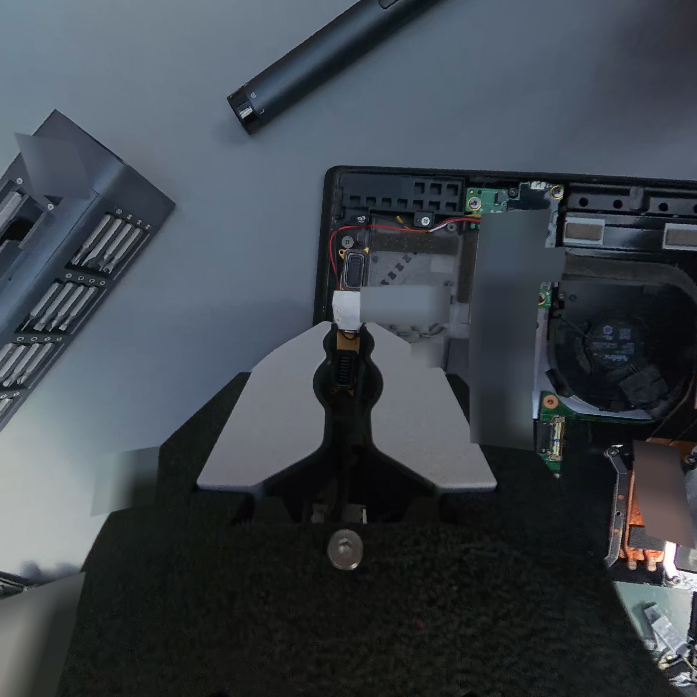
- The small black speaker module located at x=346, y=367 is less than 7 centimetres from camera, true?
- no
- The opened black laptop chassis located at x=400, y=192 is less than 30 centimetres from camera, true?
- yes
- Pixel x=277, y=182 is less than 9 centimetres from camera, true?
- no
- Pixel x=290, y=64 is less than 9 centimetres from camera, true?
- no
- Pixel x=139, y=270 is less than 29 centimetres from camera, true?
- yes
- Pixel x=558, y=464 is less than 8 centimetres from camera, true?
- no
